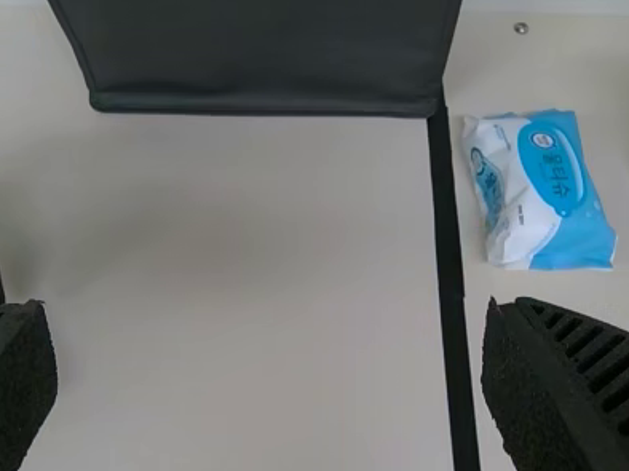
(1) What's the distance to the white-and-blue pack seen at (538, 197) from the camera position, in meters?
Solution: 0.442 m.
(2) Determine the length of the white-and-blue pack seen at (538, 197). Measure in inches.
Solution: 4.7 in.
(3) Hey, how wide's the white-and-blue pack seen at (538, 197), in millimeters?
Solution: 81 mm.
